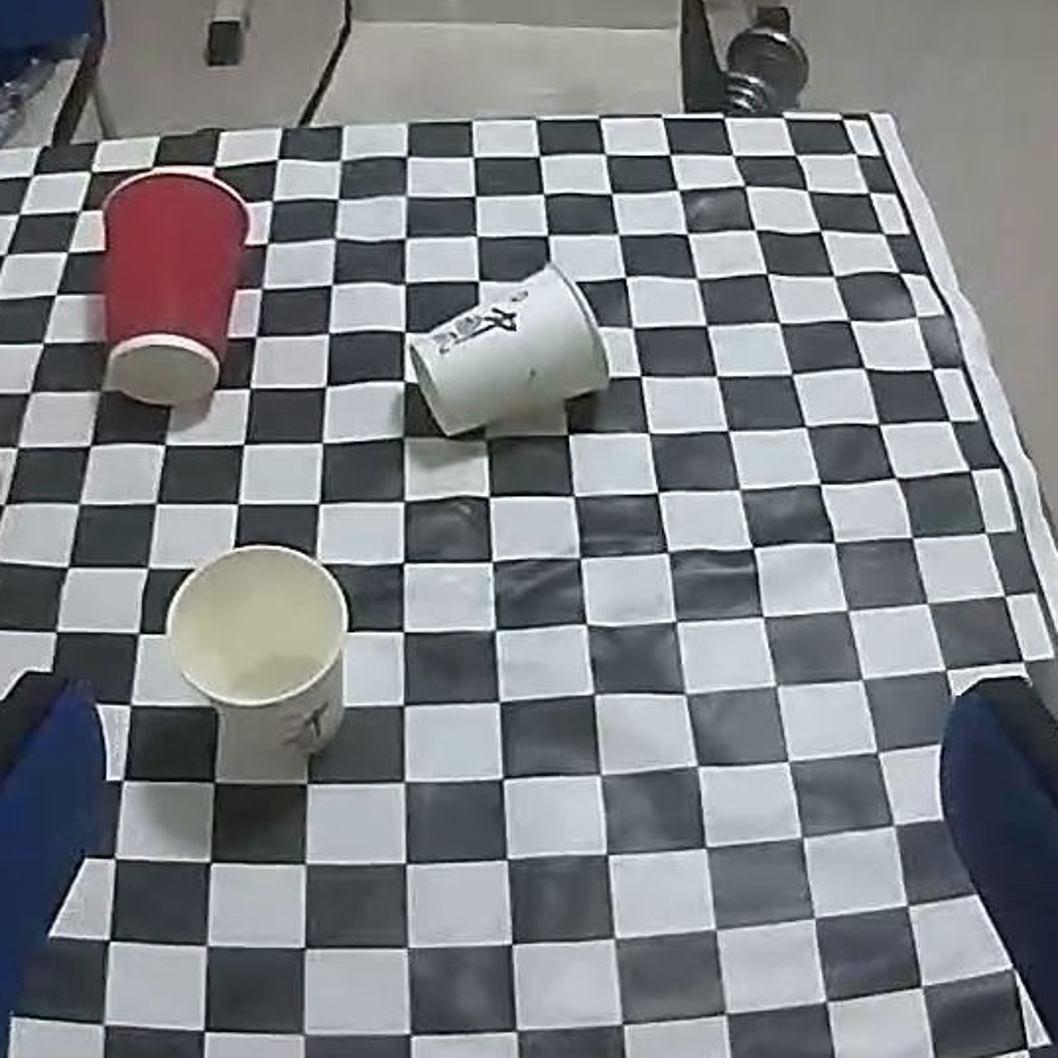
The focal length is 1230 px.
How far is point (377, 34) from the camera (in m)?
1.43
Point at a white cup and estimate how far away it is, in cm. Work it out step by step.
Position in the image: (259, 621)
Edges: (170, 640), (343, 652)
Span in the image = √((343 - 170)² + (652 - 640)²) = 173 px
Actual span ≈ 7.3 cm
Distance from the camera = focal length × actual span / span in the image = 1230 × 7.3 / 173 = 51.9 cm
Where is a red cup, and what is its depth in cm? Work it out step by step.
Position in the image: (172, 229)
Edges: (176, 168), (176, 406)
Span in the image = 406 - 168 = 238 px
Actual span ≈ 13.6 cm
Distance from the camera = focal length × actual span / span in the image = 1230 × 13.6 / 238 = 70.3 cm
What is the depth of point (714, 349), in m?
0.70
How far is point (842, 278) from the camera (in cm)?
74.5
